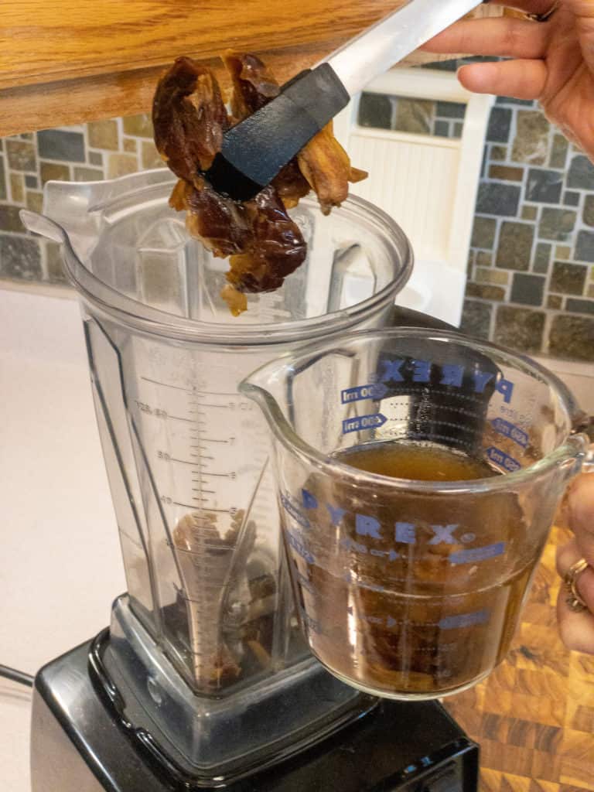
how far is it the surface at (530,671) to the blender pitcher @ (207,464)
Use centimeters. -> 23.7 centimeters
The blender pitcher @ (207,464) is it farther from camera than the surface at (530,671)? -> no
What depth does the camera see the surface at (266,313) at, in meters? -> 0.603 meters
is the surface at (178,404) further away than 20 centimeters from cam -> yes
